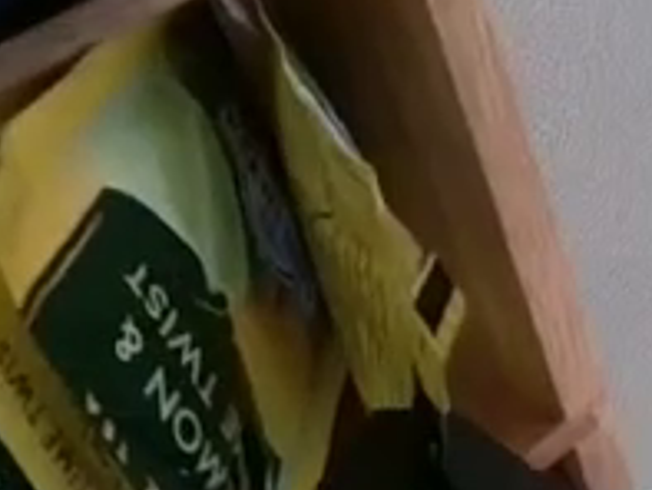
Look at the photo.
### Which object has the greater depth, pixel column 461, row 236 or pixel column 273, row 84?
pixel column 461, row 236

### Which object has the greater depth, pixel column 349, row 193 or pixel column 421, row 190?
pixel column 421, row 190

### Which object has the greater depth, pixel column 402, row 153 or pixel column 157, row 87?
pixel column 402, row 153

### Work out how far pixel column 157, row 87 is from pixel column 200, row 412.
3.2 cm

### Judging from the image, how far is pixel column 273, row 84 from pixel column 402, row 153?
2.8 cm

### What distance separates pixel column 461, row 236 from pixel column 349, row 193?
3.0 cm

